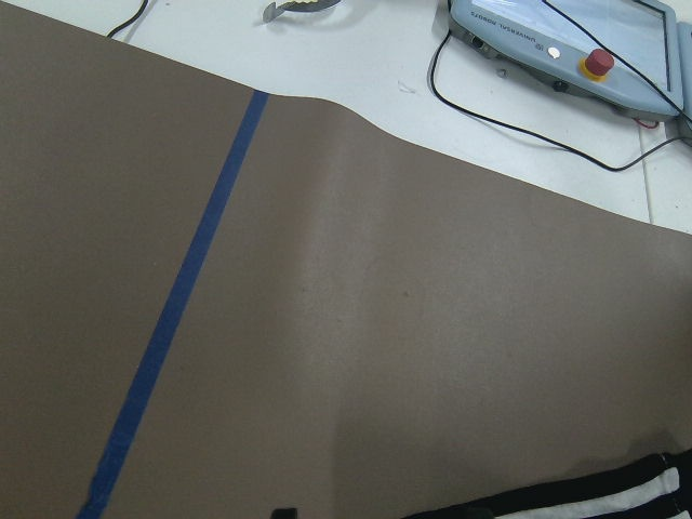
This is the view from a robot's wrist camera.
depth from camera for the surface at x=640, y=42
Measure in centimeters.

64.2 cm.

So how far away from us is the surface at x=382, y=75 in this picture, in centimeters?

53.2 cm.

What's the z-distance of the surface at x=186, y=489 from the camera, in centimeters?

22.4 cm.

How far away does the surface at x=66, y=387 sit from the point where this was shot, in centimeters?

23.1 cm.

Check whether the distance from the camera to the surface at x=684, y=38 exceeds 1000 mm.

No.

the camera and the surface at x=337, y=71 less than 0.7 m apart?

Yes.

